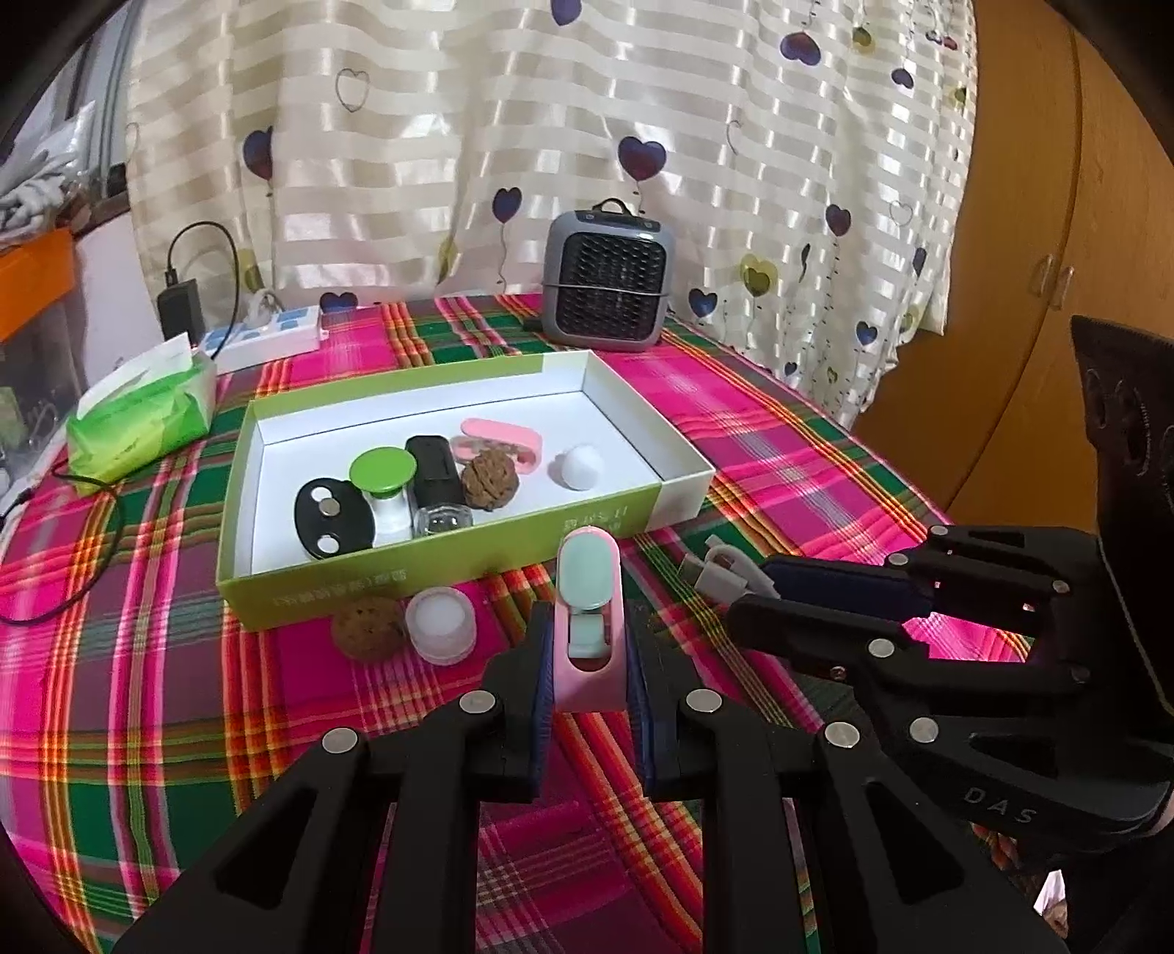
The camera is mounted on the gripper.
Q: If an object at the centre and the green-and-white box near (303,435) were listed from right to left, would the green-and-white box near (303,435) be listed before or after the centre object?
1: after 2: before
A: 1
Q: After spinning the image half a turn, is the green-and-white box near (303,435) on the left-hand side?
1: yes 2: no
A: 2
